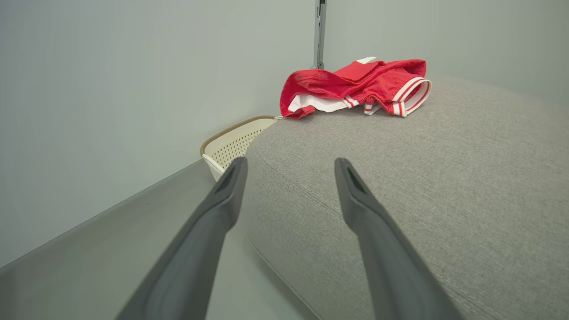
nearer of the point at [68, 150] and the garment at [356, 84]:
garment at [356, 84]
